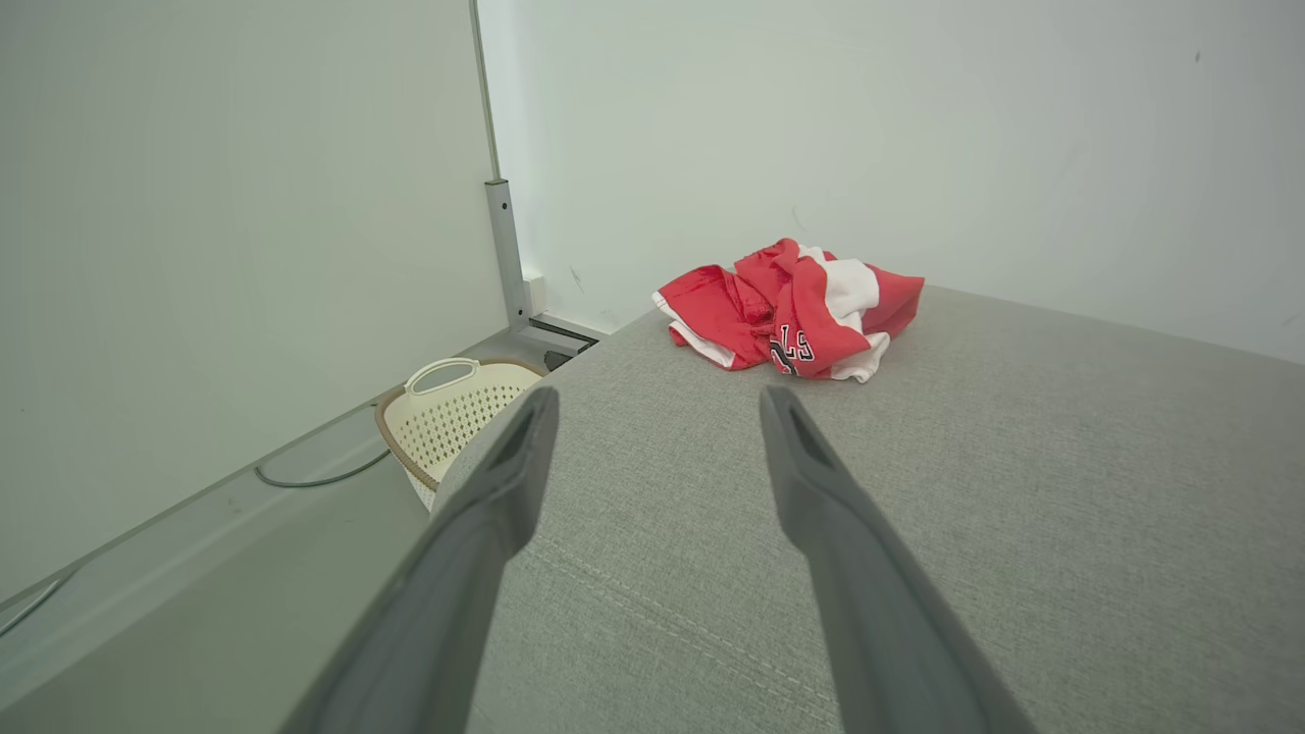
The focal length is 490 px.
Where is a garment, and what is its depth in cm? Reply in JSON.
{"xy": [808, 309], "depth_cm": 34.1}
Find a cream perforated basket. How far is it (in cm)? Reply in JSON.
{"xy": [432, 419], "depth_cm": 78.3}
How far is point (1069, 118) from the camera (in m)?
0.54
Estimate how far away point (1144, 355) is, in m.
0.36
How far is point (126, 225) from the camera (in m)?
0.52
